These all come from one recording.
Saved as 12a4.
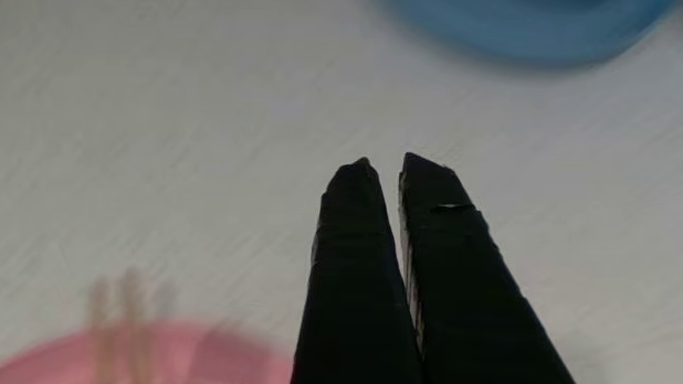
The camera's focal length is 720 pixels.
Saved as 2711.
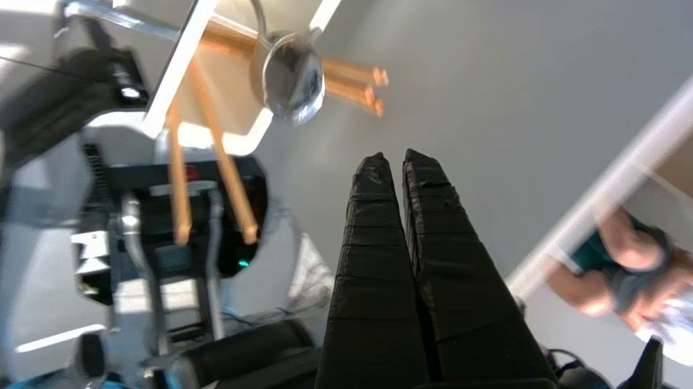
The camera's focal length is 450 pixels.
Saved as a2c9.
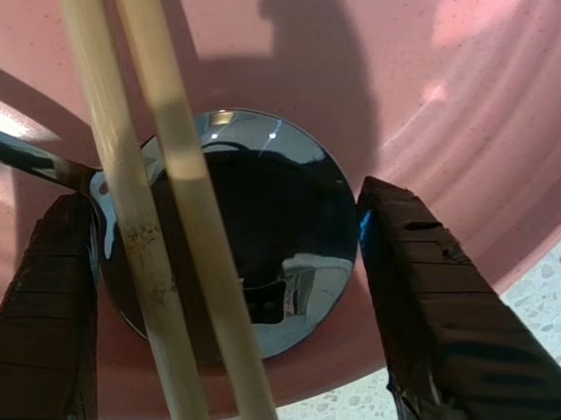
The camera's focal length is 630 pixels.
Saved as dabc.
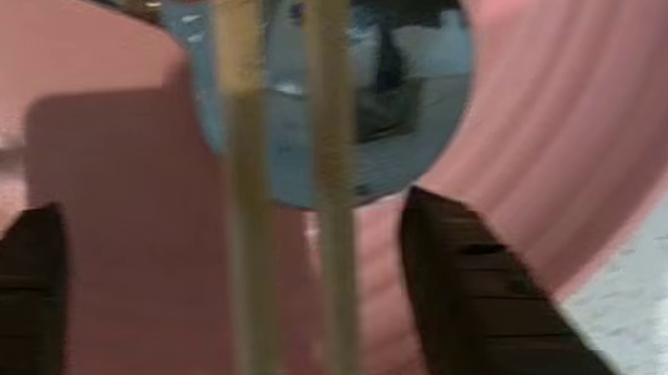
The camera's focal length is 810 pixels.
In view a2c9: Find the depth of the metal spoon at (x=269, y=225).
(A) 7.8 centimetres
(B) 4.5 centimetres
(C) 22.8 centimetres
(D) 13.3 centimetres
(D)
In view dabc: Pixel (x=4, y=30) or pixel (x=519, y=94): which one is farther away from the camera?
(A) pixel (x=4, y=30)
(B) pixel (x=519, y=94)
(B)
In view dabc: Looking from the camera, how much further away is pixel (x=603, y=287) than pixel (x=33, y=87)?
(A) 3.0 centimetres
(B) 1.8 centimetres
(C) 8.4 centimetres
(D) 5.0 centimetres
(D)
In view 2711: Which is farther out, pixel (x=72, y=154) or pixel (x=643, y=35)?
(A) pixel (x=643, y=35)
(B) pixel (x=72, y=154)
(B)
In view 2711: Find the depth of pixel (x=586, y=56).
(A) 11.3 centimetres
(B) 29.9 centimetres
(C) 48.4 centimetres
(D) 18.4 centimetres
(D)
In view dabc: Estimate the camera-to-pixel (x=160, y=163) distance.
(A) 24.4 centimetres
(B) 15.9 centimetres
(B)
